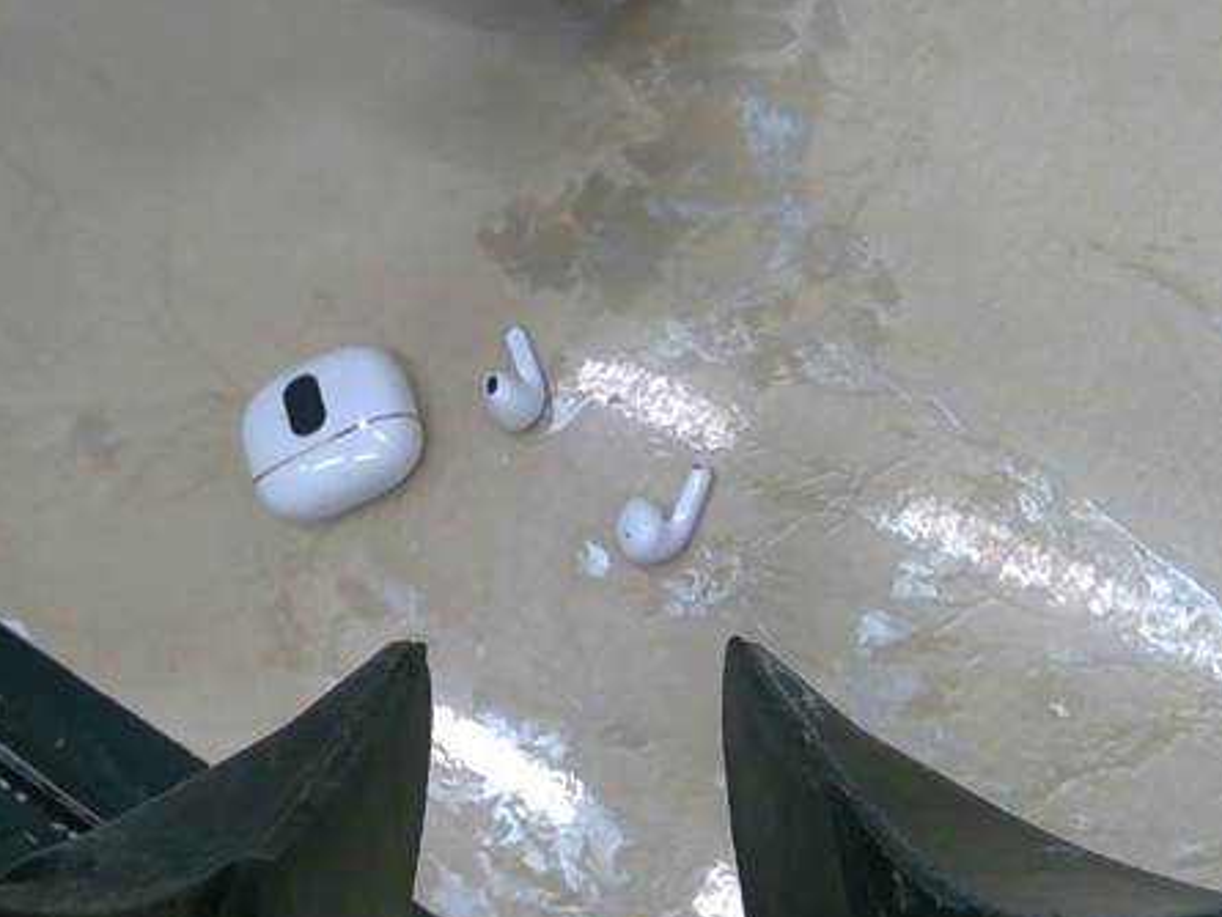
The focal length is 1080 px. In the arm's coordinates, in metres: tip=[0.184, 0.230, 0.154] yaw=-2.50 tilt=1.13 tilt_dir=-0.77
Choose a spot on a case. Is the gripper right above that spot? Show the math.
Case: at (336, 432)
Where the gripper would land: (754, 723)
Gap right in the picture ≈ -0.110 m
Gap up in the picture ≈ 0.081 m
Picture right, in the arm's axes = (cos(yaw), sin(yaw)) = (cos(-2.50), sin(-2.50)) = (-0.801, -0.598)
Picture up, in the arm's axes = (-sin(yaw), cos(yaw)) = (0.598, -0.801)
Move = gap right · picture right + gap up · picture up = -0.110 · (-0.801, -0.598) + 0.081 · (0.598, -0.801) = (0.137, 0.001) m
New position = tip + move = (0.184, 0.230) + (0.137, 0.001) = (0.321, 0.231) m
Distance to move = √(0.137² + 0.001²) = 0.137 m
Lined up (within 0.02 m)? 0.137 ≥ 0.02, so no
